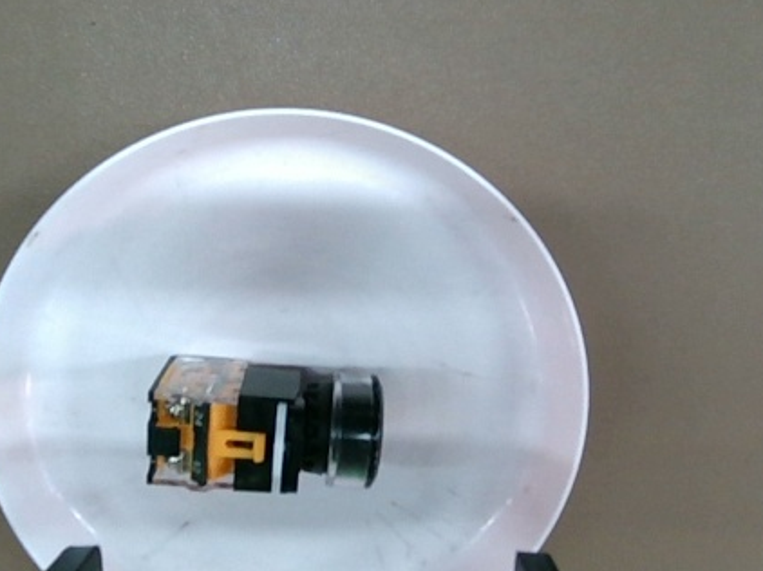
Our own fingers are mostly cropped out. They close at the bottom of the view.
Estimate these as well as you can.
Could you tell me the side and height adjustment to line the gripper up with the white plate at pixel (297, 237)? Reply in plain English. Answer: Needs 0.008 m to the left and 0.077 m up to point at the white plate at pixel (297, 237).
How far forward is the white plate at pixel (297, 237), measured from the fingertips along where the gripper points? Reply in plain English. Answer: 0.061 m in the pointing direction.
